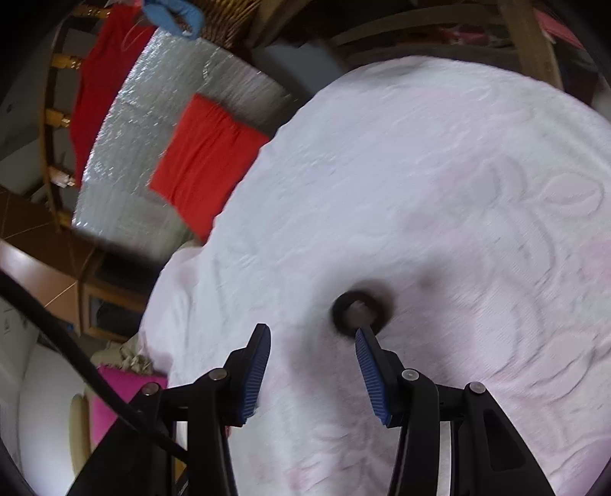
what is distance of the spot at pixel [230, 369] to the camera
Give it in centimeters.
Roughly 8.3 cm from the viewpoint.
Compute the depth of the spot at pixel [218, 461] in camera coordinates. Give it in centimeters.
Roughly 4.1 cm.
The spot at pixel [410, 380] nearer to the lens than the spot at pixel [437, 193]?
yes
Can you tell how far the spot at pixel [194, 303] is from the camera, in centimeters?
It's roughly 50.8 cm from the lens.
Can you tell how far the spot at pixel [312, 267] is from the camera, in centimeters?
That's 23.4 cm.
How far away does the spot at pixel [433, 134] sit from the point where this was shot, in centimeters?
18.1 cm.
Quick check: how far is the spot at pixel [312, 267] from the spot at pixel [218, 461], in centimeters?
Roughly 20.1 cm.
